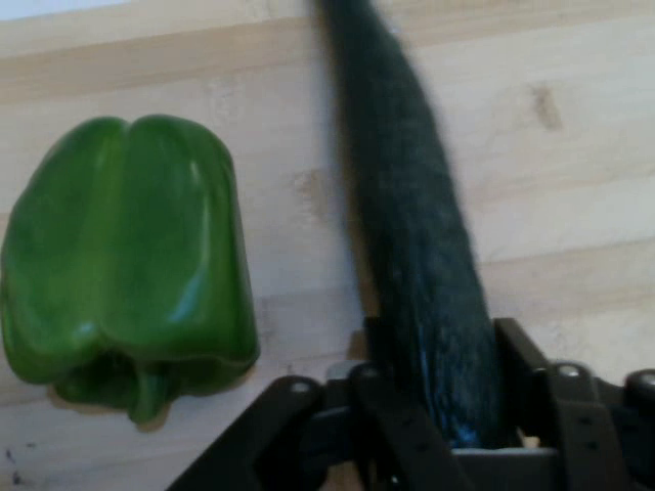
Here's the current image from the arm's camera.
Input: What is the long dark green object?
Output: It is a cucumber.
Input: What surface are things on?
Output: They are on a light wooden surface.
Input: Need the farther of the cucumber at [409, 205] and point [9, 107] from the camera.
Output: Point [9, 107] is farther.
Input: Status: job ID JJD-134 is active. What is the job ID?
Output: The job ID is JJD-134.
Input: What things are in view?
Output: A green bell pepper, a cucumber and a black gripper are in view.
